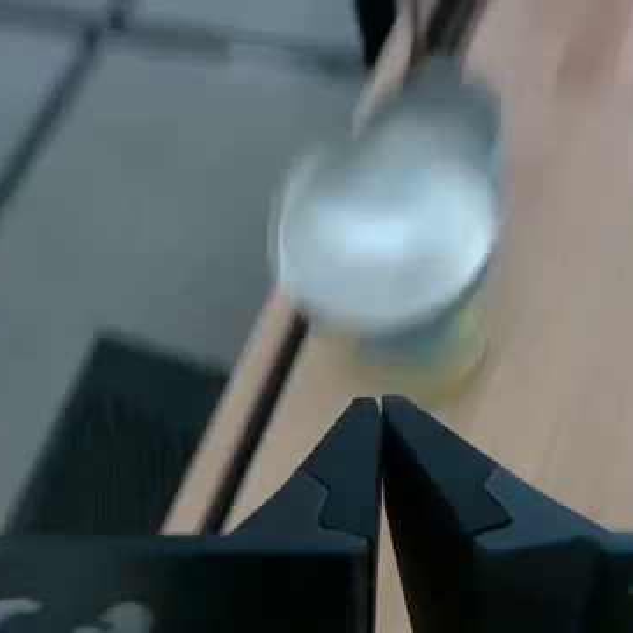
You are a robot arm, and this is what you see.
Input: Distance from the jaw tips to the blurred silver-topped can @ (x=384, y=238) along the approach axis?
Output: 2.2 in more.
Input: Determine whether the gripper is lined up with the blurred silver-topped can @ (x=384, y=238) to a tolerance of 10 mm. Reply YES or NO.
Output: NO.
